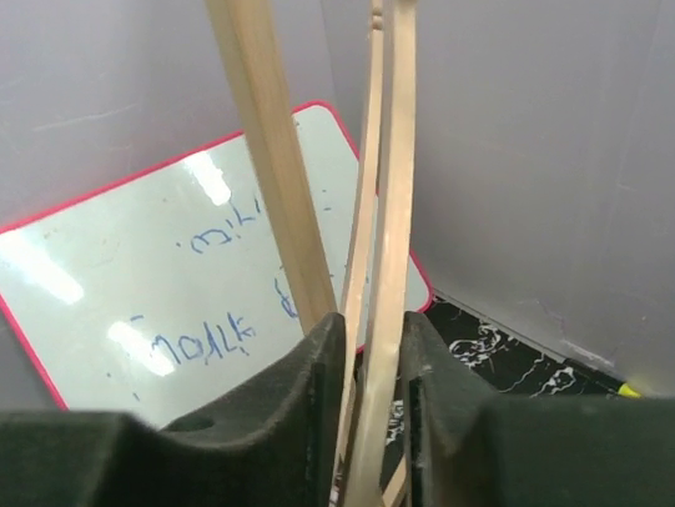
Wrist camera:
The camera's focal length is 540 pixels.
### Along the viewing direction, how far away is the surface at 109,290? Roughly is fine. Spell it out.
fifty-nine centimetres

### Tell me the distance between the camera and the surface at 151,234. Roughly is fine. Spell it out.
sixty-one centimetres

### So how far is the surface at 195,86 from the surface at 121,321? Roughly is fine. Spell it out.
twenty-seven centimetres

### From where this photo was taken, how far away is the surface at 539,8? Roughly is fine. Spell it out.
forty-nine centimetres

### Range to the surface at 121,321? Roughly is fine. Spell it out.
fifty-nine centimetres

### Looking at this photo, what's the depth of the surface at 195,86? Roughly is fine. Spell it out.
sixty-four centimetres

